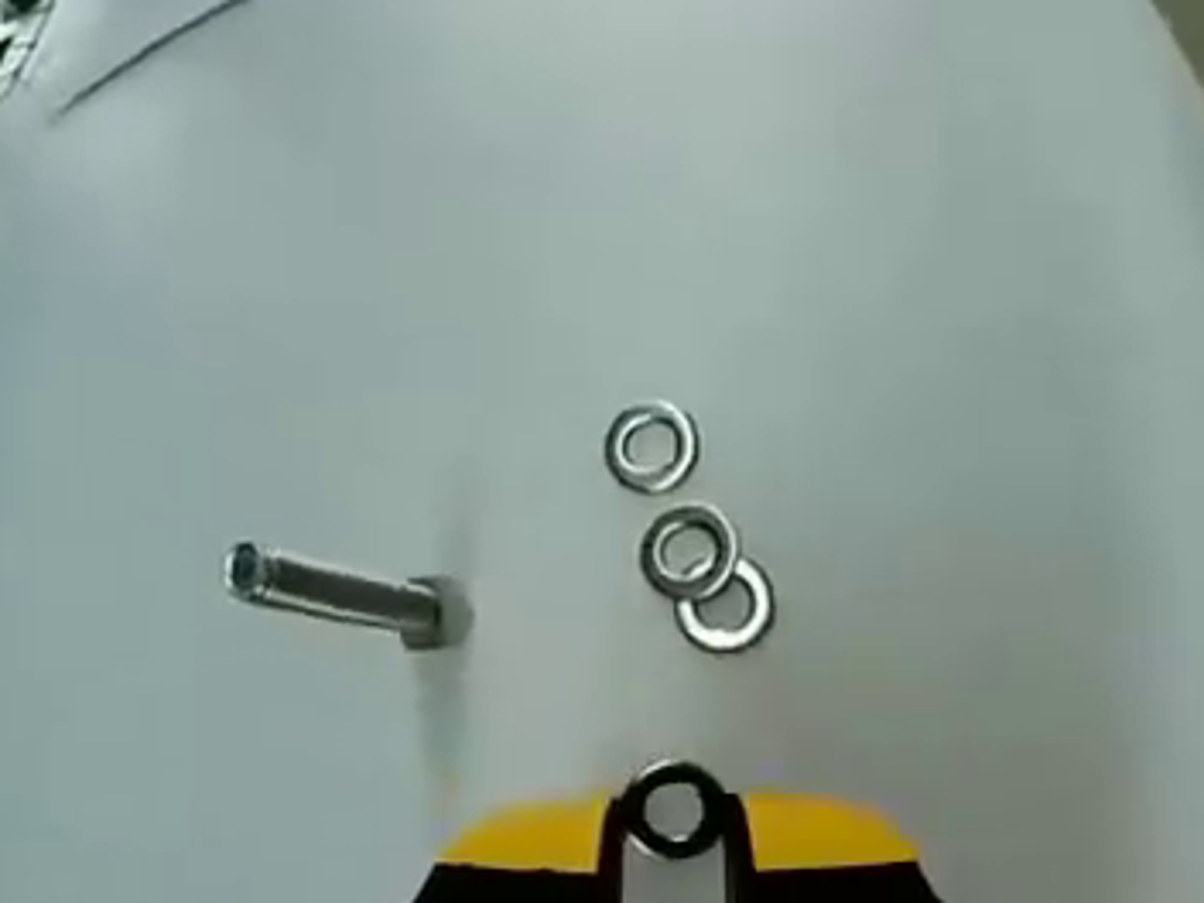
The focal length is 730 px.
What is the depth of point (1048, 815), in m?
0.117
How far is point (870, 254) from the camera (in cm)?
15.4
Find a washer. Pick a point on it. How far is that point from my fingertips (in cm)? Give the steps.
Where the fingertips would meet: at (646, 757), depth ≈ 12.4 cm
Washer: at (655, 415), depth ≈ 15.4 cm
Forward = object depth - fingertip depth = 15.4 - 12.4 = 3.0 cm
Right of the fingertips ≈ 0.1 cm
Down from the fingertips ≈ -6.4 cm
Distance = √(forward² + right² + down²) = √(3.0² + 0.1² + (-6.4)²) = 7.1 cm
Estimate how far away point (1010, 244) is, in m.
0.148
